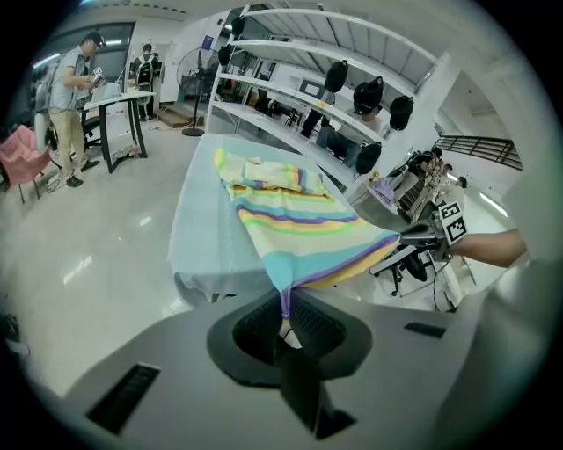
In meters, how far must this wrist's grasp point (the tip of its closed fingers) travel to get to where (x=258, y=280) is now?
0.137

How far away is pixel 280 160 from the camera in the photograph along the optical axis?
571 mm

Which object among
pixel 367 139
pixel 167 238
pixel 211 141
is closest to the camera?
pixel 211 141

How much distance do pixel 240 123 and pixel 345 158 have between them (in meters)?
1.738

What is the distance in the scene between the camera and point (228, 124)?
189.0 cm

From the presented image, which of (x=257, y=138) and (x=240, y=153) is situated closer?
(x=240, y=153)

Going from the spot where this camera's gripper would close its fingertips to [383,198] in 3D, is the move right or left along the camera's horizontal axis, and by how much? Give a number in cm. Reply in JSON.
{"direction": "right", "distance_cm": 87.7}

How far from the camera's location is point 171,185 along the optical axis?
101.2 centimetres

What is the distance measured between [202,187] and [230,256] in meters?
0.185

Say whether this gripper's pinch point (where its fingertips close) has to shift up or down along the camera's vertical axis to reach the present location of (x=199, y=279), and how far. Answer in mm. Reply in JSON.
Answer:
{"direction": "down", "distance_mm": 32}

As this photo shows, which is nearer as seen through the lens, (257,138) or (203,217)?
(203,217)

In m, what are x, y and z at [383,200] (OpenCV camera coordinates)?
(0.850, -0.197, 0.953)

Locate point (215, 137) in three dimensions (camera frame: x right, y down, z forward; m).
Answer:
(-0.290, -0.380, 0.484)

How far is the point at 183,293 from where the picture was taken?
186 mm

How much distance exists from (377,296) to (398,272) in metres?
0.603

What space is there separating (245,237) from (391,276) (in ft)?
7.095

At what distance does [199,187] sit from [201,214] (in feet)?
0.274

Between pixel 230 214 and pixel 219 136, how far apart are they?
1.563ft

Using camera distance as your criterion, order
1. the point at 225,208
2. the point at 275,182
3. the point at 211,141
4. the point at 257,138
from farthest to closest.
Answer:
the point at 257,138, the point at 211,141, the point at 275,182, the point at 225,208

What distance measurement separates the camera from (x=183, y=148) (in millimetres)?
1429

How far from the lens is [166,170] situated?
3.559 feet

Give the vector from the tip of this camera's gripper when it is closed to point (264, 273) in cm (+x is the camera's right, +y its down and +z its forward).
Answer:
(-4.0, 3.6, 11.8)

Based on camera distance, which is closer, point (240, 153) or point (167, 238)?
point (240, 153)

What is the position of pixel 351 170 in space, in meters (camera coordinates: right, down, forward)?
(0.822, -0.645, 1.410)

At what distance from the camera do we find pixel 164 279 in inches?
23.48

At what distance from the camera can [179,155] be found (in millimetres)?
1313

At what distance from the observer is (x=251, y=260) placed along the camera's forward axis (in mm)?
223
